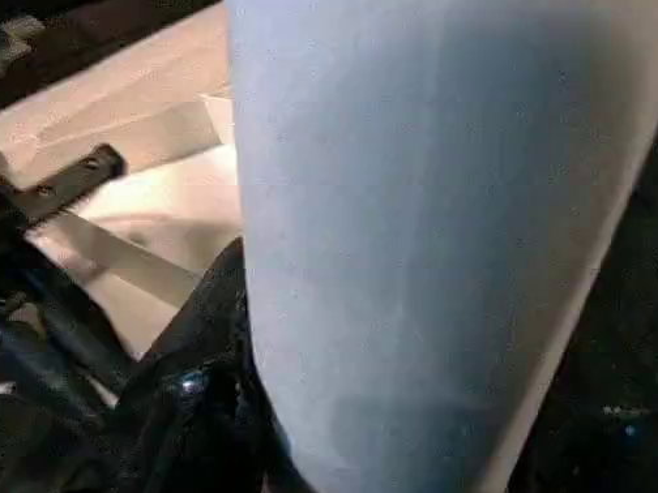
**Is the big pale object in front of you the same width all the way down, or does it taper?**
It tapers, getting narrower towards the bottom of the view.

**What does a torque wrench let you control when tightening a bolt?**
How much turning force is applied

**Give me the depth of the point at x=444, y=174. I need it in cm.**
4.4 cm

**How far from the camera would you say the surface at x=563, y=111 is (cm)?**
4.2 cm

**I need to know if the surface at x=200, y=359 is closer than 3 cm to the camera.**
no

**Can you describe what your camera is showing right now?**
A big, smooth, pale bluish-grey object that narrows towards the bottom fills much of the view, with shiny black parts at the lower left and pale, angular surfaces behind them.

